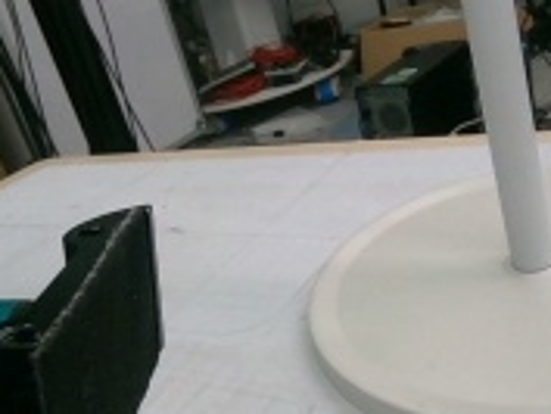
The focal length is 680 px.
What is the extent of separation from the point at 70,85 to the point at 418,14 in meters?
1.72

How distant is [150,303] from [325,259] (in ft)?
0.92

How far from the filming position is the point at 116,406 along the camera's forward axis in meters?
0.09

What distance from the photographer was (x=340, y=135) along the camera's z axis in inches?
99.88

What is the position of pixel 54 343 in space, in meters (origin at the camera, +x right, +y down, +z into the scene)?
(-0.023, 0.014, 0.070)

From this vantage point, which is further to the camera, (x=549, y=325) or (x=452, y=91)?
(x=452, y=91)

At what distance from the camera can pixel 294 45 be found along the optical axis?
3209 mm

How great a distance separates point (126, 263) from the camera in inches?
3.62

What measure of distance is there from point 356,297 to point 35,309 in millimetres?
249

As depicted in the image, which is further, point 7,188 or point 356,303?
point 7,188

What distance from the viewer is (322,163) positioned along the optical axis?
0.52 metres

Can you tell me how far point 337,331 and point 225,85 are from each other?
9.474 ft

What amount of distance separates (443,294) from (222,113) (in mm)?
2782

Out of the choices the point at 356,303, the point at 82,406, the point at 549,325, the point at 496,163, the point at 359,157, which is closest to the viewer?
the point at 82,406

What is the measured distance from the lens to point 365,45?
8.789 feet

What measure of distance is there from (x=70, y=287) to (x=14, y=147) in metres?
2.37

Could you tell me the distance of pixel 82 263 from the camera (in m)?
0.09

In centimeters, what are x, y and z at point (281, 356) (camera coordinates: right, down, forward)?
(0.3, 6.8, 30.8)

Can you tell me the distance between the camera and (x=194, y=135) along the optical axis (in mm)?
2864

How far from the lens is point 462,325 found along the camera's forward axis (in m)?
0.27

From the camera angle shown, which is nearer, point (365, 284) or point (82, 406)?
point (82, 406)

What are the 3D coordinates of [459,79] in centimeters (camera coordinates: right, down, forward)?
(51.2, -35.4, 186.6)

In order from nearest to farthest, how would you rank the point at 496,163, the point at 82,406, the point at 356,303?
the point at 82,406 → the point at 496,163 → the point at 356,303
